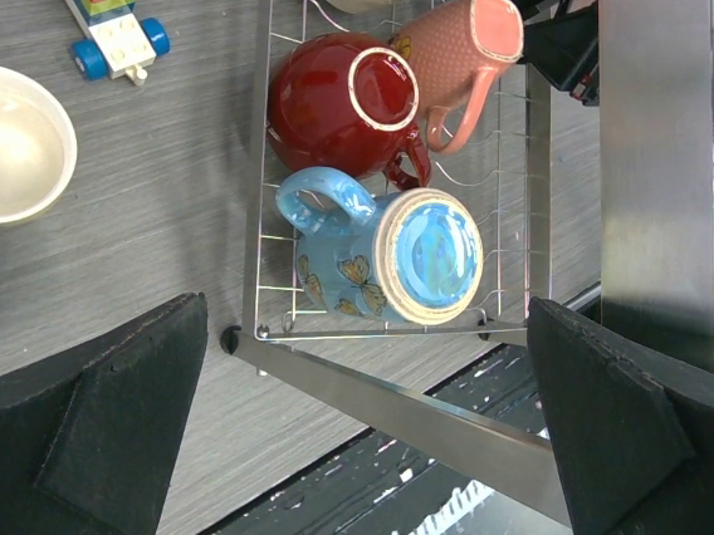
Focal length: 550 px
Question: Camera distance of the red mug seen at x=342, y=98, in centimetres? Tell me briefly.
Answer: Roughly 34.8 centimetres from the viewpoint.

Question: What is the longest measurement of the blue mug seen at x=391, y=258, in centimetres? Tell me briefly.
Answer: close to 12.5 centimetres

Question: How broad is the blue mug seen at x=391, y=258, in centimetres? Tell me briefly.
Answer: Around 8.1 centimetres across.

